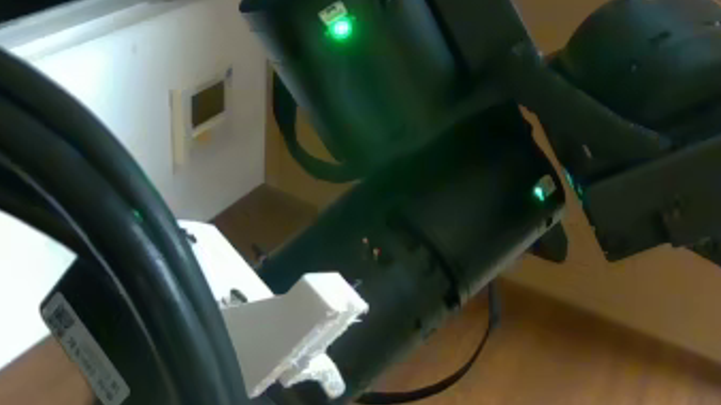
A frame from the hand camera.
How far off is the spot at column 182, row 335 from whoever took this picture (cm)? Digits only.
7.5

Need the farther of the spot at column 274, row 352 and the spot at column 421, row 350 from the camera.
spot at column 421, row 350

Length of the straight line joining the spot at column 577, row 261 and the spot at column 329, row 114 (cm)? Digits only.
90.2

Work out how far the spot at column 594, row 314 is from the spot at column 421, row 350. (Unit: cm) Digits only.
28.3

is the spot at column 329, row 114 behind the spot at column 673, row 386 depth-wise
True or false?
false

